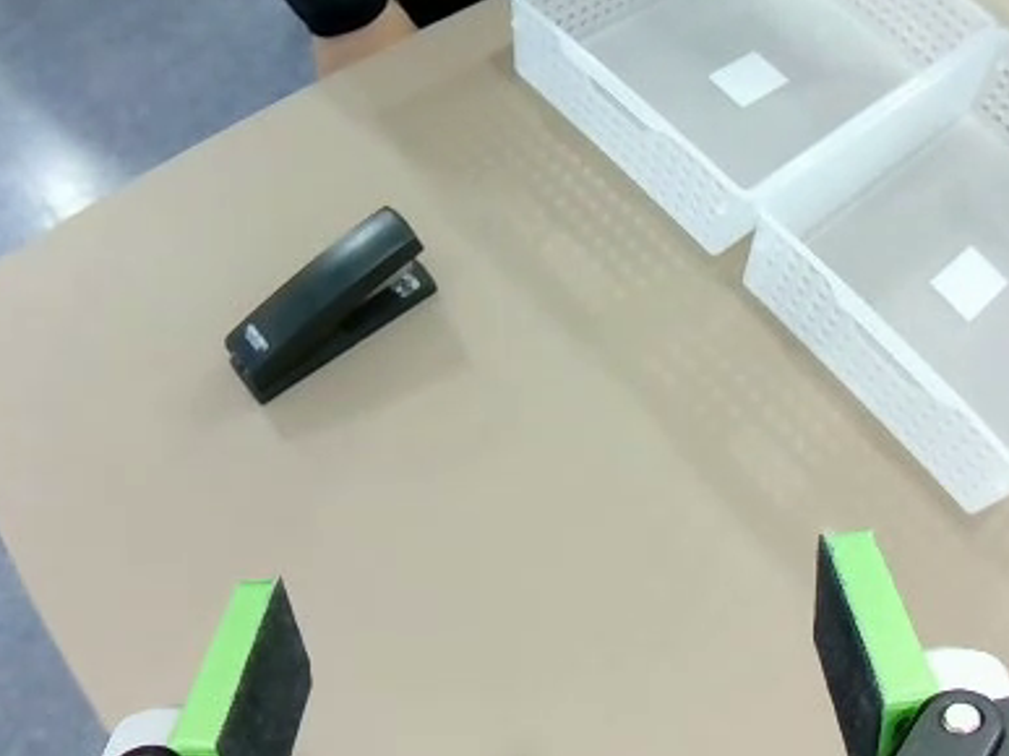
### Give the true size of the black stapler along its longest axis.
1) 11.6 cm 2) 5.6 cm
1) 11.6 cm

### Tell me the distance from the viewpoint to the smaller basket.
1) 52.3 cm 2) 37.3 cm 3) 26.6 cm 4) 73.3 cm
1) 52.3 cm

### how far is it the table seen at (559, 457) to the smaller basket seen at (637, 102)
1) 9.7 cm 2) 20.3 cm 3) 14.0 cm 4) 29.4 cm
2) 20.3 cm

